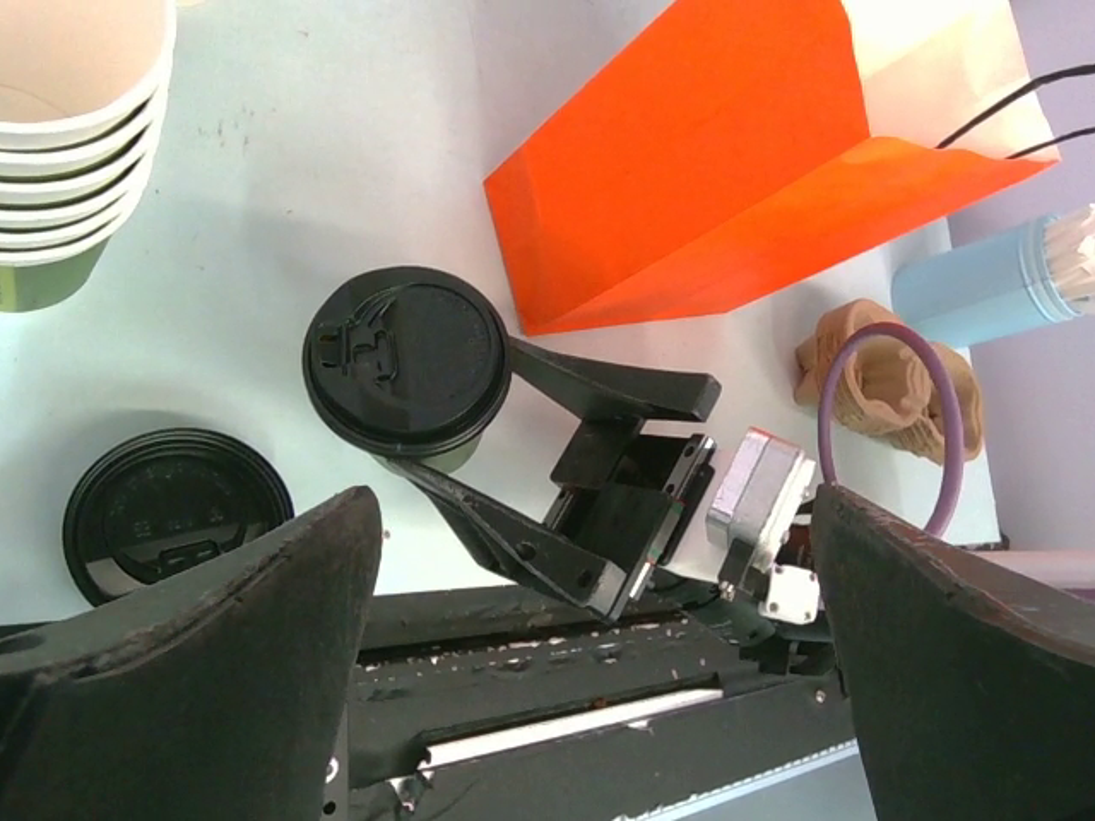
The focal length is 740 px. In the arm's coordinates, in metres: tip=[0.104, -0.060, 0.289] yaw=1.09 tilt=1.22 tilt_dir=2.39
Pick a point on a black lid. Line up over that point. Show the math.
Black lid: pixel (178, 496)
Spot straight below the gripper: (268, 559)
Offset right in the picture ≈ -0.046 m
Offset up in the picture ≈ 0.027 m
Picture right, in the arm's axes = (cos(yaw), sin(yaw)) = (cos(1.09), sin(1.09)) = (0.462, 0.887)
Picture up, in the arm's axes = (-sin(yaw), cos(yaw)) = (-0.887, 0.462)
Move = offset right × picture right + offset up × picture up = -0.046 × (0.462, 0.887) + 0.027 × (-0.887, 0.462) = (-0.045, -0.028) m
Target = tip + move = (0.104, -0.060) + (-0.045, -0.028) = (0.059, -0.088) m
Length of the move = √((-0.045)² + (-0.028)²) = 0.053 m
Lined up to begin with (within 0.02 m)? 0.053 ≥ 0.02, so no
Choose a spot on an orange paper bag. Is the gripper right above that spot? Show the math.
Orange paper bag: pixel (736, 161)
Spot straight below the gripper: (268, 559)
Offset right in the picture ≈ 0.141 m
Offset up in the picture ≈ 0.176 m
Picture right, in the arm's axes = (cos(yaw), sin(yaw)) = (cos(1.09), sin(1.09)) = (0.462, 0.887)
Picture up, in the arm's axes = (-sin(yaw), cos(yaw)) = (-0.887, 0.462)
Move = offset right × picture right + offset up × picture up = 0.141 × (0.462, 0.887) + 0.176 × (-0.887, 0.462) = (-0.091, 0.206) m
Target = tip + move = (0.104, -0.060) + (-0.091, 0.206) = (0.013, 0.146) m
Length of the move = √((-0.091)² + 0.206²) = 0.225 m
Lined up (within 0.02 m)? 0.225 ≥ 0.02, so no
